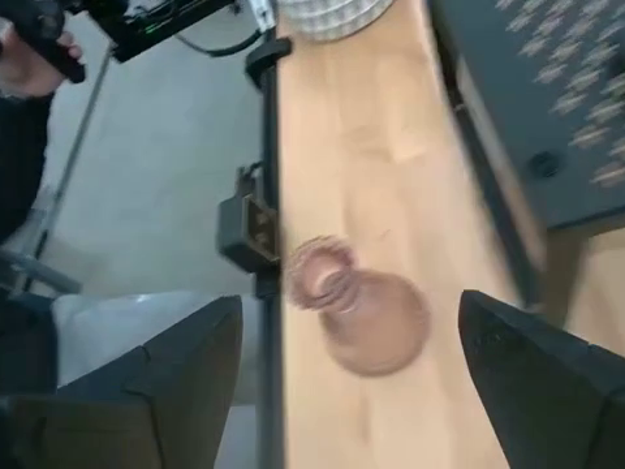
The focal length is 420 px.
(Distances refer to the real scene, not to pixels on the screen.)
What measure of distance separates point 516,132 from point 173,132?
214.0 centimetres

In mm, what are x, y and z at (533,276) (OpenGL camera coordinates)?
(131, -25, -248)

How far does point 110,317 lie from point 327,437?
1.641 ft

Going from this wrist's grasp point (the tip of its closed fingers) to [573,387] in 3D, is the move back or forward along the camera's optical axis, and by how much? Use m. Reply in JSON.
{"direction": "back", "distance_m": 0.043}

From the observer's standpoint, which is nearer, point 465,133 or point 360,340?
point 360,340

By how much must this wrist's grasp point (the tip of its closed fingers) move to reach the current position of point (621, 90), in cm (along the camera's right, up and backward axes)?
(8.7, 6.5, -2.3)

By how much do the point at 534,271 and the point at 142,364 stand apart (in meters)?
0.243

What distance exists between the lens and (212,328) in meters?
0.081

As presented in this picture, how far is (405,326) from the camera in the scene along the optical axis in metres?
0.255

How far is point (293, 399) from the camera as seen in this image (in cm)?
28.1

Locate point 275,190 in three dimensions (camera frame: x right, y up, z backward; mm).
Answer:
(-33, 39, -378)

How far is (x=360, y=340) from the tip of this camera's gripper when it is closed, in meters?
0.154

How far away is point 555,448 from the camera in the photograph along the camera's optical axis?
71 mm

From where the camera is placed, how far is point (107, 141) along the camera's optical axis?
234.3 centimetres

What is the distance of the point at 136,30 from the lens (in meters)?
0.631

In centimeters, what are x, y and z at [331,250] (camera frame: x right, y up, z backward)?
(1.0, -0.8, -21.8)

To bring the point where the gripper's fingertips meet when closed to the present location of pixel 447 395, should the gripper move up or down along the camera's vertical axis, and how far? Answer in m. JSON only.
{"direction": "down", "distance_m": 0.073}

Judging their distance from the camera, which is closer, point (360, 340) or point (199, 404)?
point (199, 404)

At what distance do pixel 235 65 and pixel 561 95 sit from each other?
219.1cm

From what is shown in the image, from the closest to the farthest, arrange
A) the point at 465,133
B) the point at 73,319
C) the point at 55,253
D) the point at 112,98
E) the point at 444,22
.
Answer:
the point at 444,22 < the point at 465,133 < the point at 73,319 < the point at 55,253 < the point at 112,98

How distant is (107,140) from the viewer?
2.351 metres

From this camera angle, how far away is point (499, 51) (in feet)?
0.530

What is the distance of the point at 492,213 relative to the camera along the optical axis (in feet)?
0.916

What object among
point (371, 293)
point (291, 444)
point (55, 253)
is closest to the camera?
point (371, 293)

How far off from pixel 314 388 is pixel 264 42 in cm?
39.9

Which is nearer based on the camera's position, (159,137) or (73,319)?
(73,319)

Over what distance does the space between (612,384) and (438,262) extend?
0.735 feet
